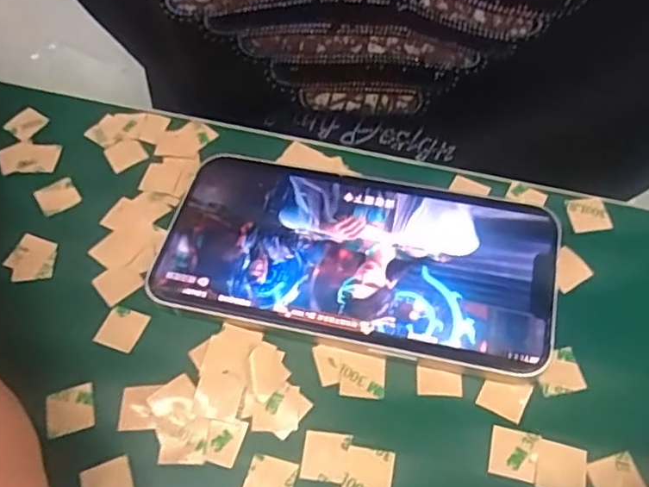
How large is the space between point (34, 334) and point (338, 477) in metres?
0.12

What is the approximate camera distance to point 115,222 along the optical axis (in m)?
0.26

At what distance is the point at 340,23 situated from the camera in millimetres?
248

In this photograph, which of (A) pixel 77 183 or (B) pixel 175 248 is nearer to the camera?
(B) pixel 175 248

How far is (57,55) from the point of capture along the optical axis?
1.47 m

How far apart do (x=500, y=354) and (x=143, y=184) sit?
0.16m

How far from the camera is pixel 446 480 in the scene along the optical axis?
0.639 ft

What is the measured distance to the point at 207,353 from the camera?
219mm

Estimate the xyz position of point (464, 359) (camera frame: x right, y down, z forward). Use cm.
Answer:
(4.7, 3.8, 20.7)

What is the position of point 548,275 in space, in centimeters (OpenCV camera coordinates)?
(8.0, 1.1, 21.9)

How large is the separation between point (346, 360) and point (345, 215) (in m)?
0.06

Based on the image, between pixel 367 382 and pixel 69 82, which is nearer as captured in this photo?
pixel 367 382

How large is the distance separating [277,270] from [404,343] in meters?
0.05

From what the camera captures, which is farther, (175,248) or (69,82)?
(69,82)

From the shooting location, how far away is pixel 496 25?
212 mm

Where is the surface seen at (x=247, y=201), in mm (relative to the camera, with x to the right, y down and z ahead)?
(-30, -17, 248)

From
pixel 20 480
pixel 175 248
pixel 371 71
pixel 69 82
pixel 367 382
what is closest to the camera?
pixel 20 480

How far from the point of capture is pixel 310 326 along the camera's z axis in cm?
21.8

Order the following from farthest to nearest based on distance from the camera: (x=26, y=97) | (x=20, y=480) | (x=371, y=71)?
(x=26, y=97) → (x=371, y=71) → (x=20, y=480)

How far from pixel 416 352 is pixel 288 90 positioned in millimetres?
128

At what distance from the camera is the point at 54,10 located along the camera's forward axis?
1466 mm

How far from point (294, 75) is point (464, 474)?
0.17 m

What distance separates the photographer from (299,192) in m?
0.25
